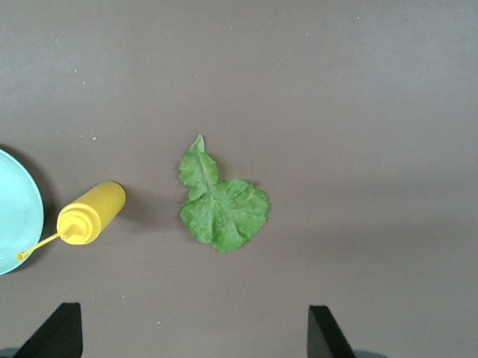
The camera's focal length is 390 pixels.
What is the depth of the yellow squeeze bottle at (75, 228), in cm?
41.8
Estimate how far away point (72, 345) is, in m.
0.142
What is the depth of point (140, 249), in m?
0.569
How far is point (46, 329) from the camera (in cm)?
12.7
